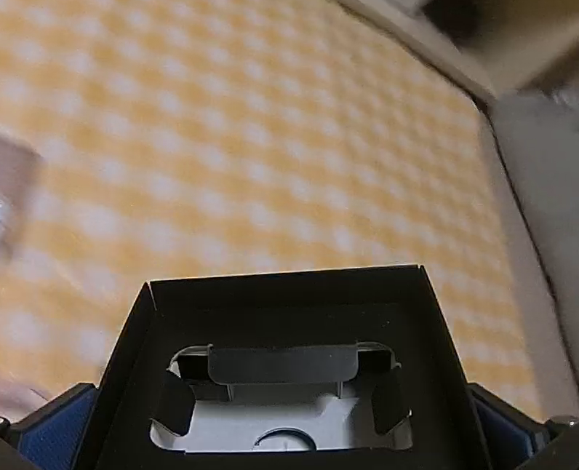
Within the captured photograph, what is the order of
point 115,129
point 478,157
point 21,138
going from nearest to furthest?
point 21,138, point 115,129, point 478,157

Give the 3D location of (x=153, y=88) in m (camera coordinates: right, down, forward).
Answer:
(-0.102, -0.111, 0.390)

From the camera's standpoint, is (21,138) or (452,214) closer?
(21,138)

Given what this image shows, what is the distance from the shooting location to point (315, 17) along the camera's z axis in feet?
1.874

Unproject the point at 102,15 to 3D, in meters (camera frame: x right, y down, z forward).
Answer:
(-0.145, -0.173, 0.383)

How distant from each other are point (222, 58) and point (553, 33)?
0.563 meters

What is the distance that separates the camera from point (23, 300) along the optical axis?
261 millimetres

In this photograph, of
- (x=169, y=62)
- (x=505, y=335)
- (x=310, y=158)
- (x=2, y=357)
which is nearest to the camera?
(x=2, y=357)

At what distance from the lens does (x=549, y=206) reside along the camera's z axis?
657 millimetres

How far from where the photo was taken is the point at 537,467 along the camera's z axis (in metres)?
0.076

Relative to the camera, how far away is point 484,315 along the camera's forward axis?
0.519 meters

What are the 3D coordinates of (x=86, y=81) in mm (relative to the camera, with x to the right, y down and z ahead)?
(-140, -108, 351)

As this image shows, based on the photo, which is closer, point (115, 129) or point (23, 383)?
point (23, 383)

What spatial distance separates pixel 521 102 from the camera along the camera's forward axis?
75.0 cm

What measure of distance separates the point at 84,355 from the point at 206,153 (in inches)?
7.15

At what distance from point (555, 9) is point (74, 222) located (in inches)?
30.62

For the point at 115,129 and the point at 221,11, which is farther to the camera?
the point at 221,11

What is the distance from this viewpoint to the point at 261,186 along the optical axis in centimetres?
41.2

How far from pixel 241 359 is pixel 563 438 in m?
0.083

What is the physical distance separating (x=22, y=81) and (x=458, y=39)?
0.719 metres

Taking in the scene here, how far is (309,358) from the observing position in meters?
0.139

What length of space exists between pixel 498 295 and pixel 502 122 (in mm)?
316

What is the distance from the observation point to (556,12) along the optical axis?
73.1cm
